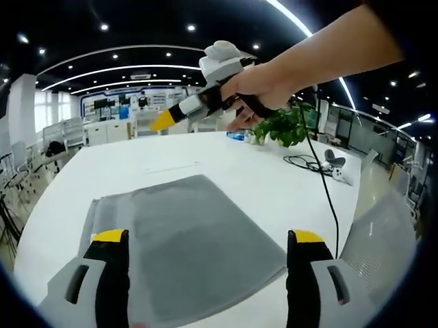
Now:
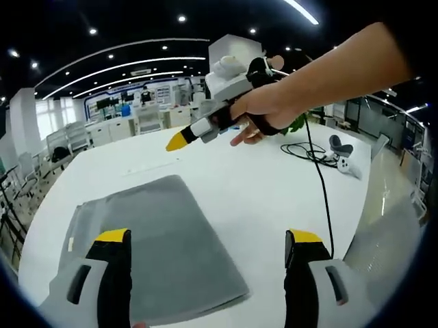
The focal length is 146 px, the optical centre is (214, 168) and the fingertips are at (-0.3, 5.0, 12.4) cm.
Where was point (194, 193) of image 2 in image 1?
[224, 191]
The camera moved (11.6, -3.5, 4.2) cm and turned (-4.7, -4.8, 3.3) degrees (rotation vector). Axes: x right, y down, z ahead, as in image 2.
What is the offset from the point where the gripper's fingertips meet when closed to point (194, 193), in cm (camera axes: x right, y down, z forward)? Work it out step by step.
In image 1: (224, 191)
Lens distortion: small
With the camera's turn undone = (224, 191) rotated by (4.7, 4.8, -3.3) degrees = (237, 178)
Shift in x = 237 - 194 = 43 px
Pixels from centre = 237 - 214 = 23 px
Depth = (focal length · move right - pixels from centre · move ahead) / shift = (146 · 11.6 - 23 · 4.2) / 43 = (1693.6 - 96.6) / 43 = 1597 / 43 = 37.1 cm
Right of the camera ≈ -5.3 cm
Down from the camera ≈ 6.5 cm
Offset = (right, down, depth) - fingertips = (-5.3, 6.5, 37.1) - (-0.3, 5.0, 12.4) = (-5.0, 1.5, 24.7) cm
Between the fingers? no
